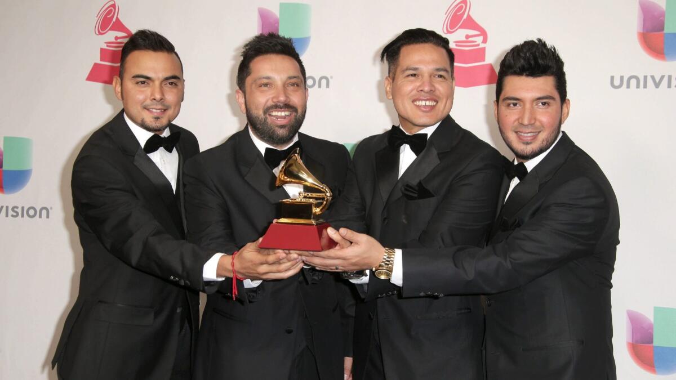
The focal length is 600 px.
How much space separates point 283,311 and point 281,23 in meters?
2.34

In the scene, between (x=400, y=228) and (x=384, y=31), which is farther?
(x=384, y=31)

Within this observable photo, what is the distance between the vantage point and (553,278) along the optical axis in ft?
8.09

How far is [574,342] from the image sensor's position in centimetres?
236

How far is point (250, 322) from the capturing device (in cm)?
261

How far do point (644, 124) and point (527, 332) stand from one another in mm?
1931

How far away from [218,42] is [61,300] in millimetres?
2310

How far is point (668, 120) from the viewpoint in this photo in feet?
11.9

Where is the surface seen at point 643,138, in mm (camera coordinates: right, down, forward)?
(1870, -314, 3670)

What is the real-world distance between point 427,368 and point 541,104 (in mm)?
1265

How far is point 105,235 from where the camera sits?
2756 mm

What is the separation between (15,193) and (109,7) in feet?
5.31

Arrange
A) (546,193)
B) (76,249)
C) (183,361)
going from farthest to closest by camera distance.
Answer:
(76,249) > (183,361) > (546,193)

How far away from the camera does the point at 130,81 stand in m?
3.01

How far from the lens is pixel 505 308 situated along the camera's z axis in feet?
8.27

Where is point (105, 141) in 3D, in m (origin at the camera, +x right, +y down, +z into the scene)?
(-1.12, -0.23, 2.88)

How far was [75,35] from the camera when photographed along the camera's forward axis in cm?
462

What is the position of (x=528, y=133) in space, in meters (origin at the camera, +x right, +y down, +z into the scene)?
(0.85, -0.25, 2.68)

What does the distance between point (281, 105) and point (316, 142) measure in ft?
0.96

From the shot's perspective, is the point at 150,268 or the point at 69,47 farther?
the point at 69,47

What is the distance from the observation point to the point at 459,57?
3977 mm

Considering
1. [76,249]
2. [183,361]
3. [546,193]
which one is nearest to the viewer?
[546,193]
